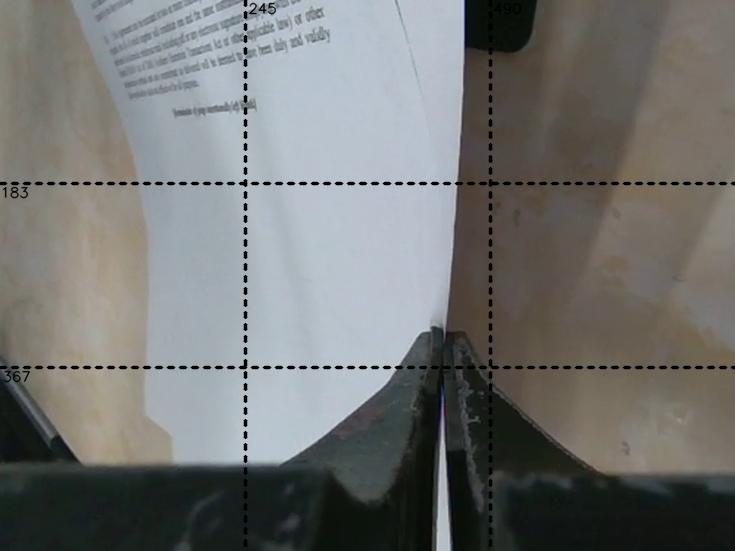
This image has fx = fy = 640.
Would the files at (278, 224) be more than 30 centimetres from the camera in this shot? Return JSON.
{"result": false}
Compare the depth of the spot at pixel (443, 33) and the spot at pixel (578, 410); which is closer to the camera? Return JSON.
{"result": "spot at pixel (443, 33)"}
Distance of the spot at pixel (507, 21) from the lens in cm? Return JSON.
{"result_cm": 15.9}
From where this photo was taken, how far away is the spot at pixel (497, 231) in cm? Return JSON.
{"result_cm": 17.3}
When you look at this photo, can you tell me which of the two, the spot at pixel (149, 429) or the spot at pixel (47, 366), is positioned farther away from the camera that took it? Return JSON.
{"result": "spot at pixel (47, 366)"}
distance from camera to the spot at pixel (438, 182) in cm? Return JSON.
{"result_cm": 14.8}
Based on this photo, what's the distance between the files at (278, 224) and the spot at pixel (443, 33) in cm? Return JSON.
{"result_cm": 10.5}
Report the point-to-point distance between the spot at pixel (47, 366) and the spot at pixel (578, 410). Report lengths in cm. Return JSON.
{"result_cm": 35.9}
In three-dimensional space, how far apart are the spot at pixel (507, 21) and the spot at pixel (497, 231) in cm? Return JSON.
{"result_cm": 5.5}
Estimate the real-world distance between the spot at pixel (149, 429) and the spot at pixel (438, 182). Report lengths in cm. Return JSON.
{"result_cm": 24.8}
